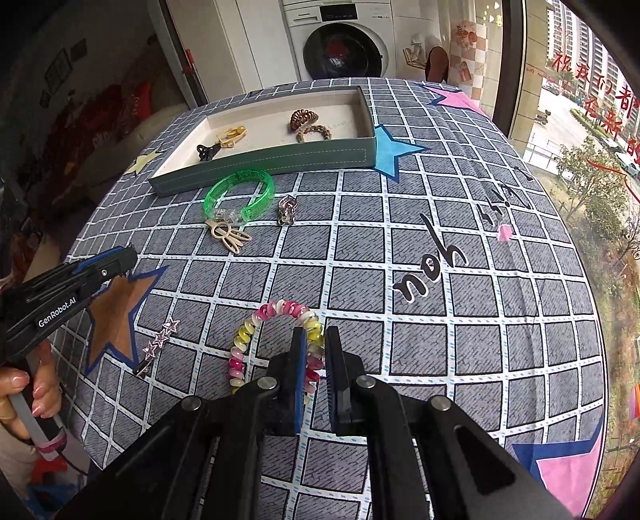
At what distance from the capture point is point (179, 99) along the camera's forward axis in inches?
42.27

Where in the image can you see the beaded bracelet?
(280,310)

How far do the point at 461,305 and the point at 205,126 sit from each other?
18.81 inches

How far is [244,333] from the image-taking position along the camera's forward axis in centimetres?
14.8

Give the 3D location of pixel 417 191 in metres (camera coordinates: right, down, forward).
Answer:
(0.098, -0.077, 0.207)

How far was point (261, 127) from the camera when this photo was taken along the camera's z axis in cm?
33.2

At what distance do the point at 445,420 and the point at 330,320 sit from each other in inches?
4.19

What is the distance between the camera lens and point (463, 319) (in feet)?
0.458

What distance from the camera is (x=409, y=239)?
181 millimetres

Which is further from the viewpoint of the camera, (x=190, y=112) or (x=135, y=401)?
(x=190, y=112)

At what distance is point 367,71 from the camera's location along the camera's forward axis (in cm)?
93.9

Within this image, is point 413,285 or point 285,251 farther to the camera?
point 285,251

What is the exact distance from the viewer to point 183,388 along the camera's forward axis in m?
0.147

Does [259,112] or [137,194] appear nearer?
[137,194]

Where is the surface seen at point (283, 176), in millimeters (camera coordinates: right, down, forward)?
(-32, -104, 250)

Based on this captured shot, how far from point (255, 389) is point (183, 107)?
5.269ft

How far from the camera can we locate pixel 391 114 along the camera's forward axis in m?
0.304

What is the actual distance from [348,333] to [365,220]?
0.095 m
